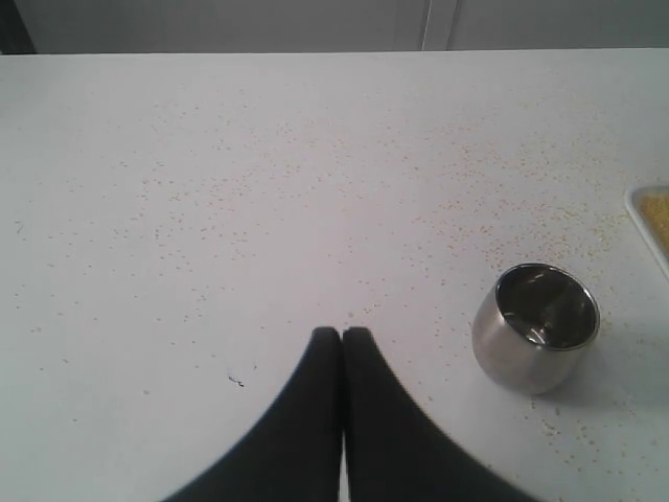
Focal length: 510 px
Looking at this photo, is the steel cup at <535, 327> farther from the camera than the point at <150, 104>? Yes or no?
No
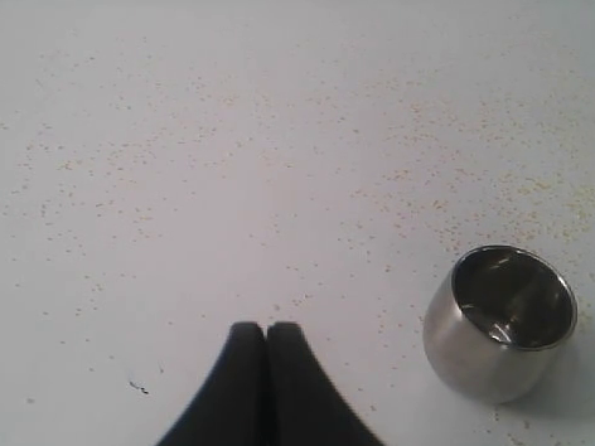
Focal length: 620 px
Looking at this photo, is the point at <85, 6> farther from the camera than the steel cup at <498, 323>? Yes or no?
Yes
